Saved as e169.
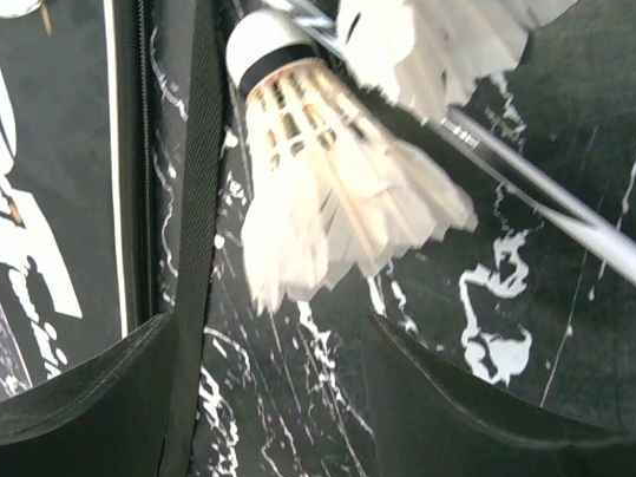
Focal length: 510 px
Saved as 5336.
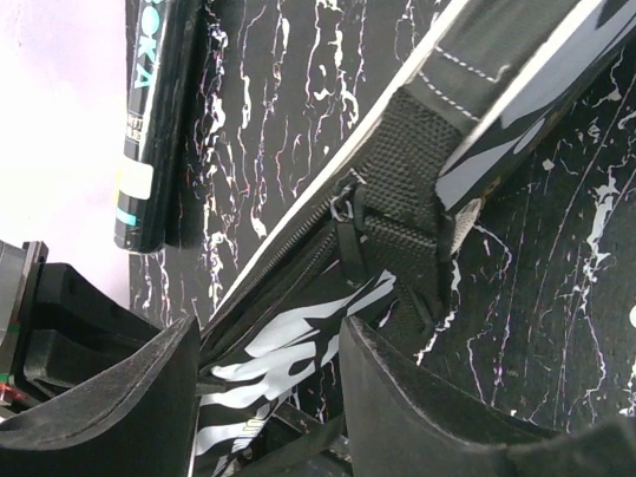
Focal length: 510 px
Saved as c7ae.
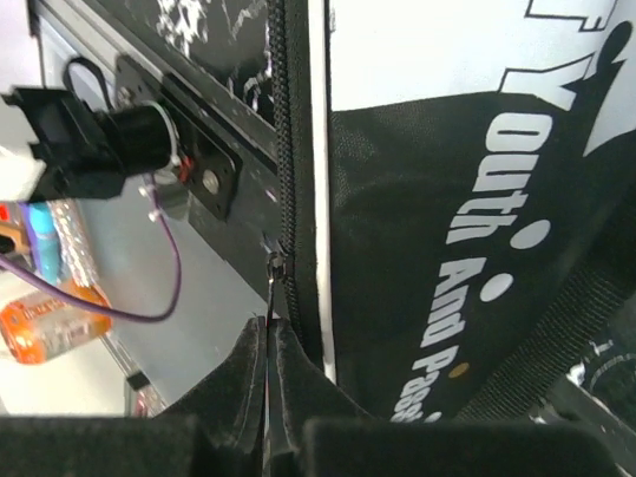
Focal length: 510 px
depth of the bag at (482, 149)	14.6 cm
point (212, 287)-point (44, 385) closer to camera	Point (212, 287)
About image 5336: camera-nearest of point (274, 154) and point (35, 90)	Point (274, 154)
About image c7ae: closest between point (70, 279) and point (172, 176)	Point (172, 176)
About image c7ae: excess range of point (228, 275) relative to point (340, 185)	36.5 cm
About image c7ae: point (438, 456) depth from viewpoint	3.2 cm
